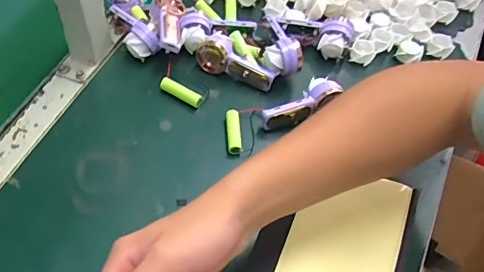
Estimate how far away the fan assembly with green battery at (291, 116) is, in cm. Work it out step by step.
Edges: (225, 141), (340, 85)
Real span ≈ 13.8 cm
Apparent span = √((340 − 225)² + (141 − 85)²) = 128 px
Focal length ≈ 460 px
Depth = focal length × real span ÷ apparent span = 460 × 13.8 ÷ 128 = 49.6 cm
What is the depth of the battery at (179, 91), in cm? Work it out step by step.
Edges: (160, 81), (201, 103)
Real span ≈ 5.2 cm
Apparent span = √((201 − 160)² + (103 − 81)²) = 47 px
Depth = focal length × real span ÷ apparent span = 460 × 5.2 ÷ 47 = 50.9 cm
